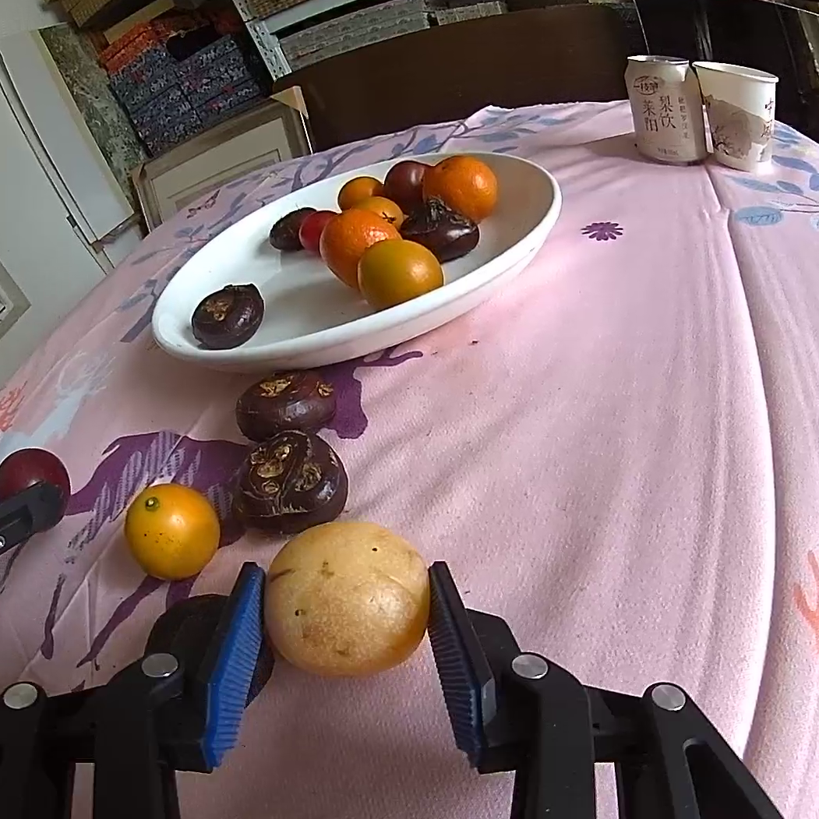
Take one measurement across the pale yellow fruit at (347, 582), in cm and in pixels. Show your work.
Actual span ≈ 3.8 cm
Edges: (347, 520), (347, 677)
Span in the image = 677 - 520 = 157 px
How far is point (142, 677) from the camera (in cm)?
7.1
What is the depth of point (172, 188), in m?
1.246
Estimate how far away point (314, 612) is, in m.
0.102
